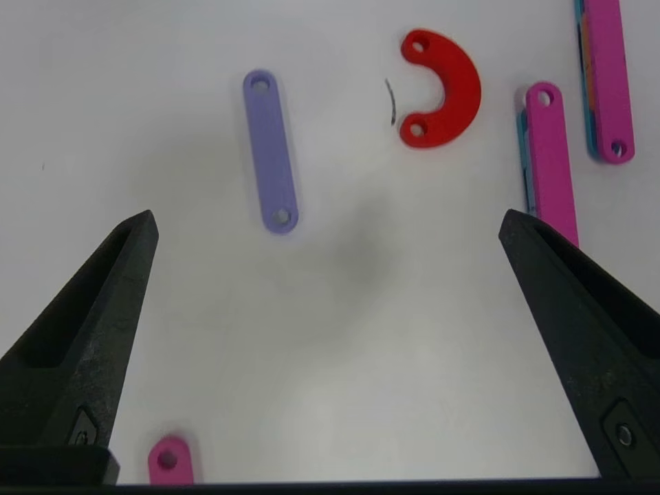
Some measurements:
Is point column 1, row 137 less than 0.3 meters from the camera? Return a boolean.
true
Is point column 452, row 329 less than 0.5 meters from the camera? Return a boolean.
true
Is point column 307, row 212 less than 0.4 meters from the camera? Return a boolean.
true
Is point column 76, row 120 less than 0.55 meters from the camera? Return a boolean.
true
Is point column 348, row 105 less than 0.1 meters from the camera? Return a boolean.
false
